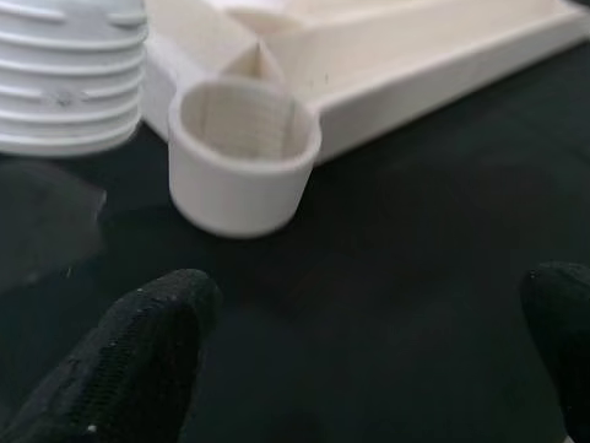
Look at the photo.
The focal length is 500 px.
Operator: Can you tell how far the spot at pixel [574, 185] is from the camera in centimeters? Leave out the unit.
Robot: 33.6
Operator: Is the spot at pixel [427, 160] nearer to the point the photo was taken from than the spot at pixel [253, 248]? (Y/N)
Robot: N.
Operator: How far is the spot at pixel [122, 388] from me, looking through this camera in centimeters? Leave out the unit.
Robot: 6.6
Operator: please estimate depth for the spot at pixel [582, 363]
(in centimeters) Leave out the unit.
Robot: 7.4
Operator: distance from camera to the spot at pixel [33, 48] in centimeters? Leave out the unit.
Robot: 11.9
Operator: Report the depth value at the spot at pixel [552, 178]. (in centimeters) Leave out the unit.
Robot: 33.6
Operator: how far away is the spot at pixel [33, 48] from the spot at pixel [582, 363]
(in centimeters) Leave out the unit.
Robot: 12.8
